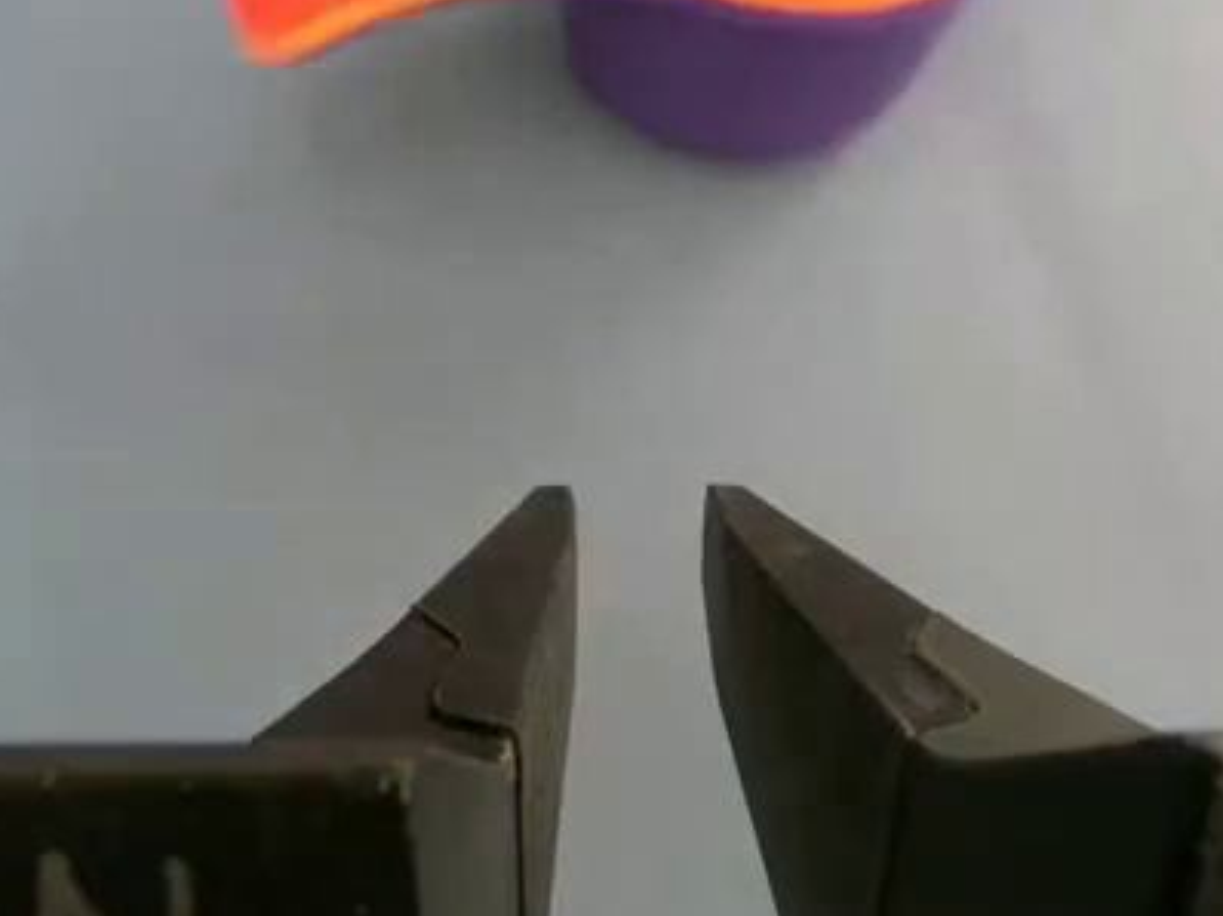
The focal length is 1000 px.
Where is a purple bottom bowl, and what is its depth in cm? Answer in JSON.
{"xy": [745, 84], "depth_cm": 19.2}
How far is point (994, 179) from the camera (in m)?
0.217
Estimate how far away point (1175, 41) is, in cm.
23.3
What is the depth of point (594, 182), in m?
0.214
